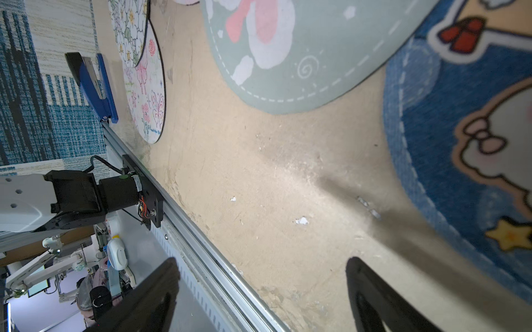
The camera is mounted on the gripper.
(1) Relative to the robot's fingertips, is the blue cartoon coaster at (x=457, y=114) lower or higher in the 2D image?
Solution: higher
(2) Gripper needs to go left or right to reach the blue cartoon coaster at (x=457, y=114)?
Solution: right
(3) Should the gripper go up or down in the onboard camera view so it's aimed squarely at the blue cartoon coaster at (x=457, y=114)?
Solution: up
